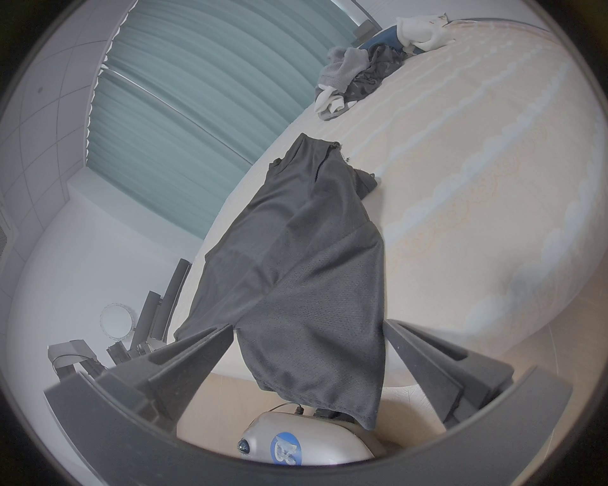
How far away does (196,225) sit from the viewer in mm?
2367

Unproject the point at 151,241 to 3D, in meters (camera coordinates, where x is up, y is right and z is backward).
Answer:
(0.016, -2.253, -1.897)

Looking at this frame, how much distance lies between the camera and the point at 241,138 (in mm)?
1466

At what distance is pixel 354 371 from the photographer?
8.0 centimetres

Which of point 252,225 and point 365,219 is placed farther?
point 252,225

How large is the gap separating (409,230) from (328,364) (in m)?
0.101

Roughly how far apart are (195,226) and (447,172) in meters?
2.971

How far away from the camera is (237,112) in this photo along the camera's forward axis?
49.99 inches

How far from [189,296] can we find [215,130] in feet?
5.439

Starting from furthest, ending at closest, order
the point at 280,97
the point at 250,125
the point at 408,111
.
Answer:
the point at 250,125
the point at 280,97
the point at 408,111

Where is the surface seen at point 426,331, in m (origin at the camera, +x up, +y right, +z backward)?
(-0.046, 0.064, -0.067)

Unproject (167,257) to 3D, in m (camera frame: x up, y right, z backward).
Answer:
(-0.218, -2.049, -2.042)

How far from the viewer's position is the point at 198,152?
5.024 feet

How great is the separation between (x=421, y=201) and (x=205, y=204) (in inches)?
100.15

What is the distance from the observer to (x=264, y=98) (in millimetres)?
1196

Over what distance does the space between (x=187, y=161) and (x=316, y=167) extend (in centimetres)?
212.5

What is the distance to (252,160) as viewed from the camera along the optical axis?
5.473 feet

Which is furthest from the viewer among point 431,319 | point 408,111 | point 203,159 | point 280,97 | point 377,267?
point 203,159

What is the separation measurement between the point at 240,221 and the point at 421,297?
1.503 feet

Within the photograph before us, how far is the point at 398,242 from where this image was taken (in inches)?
4.03

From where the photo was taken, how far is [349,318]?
0.328 feet

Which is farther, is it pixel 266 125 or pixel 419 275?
pixel 266 125
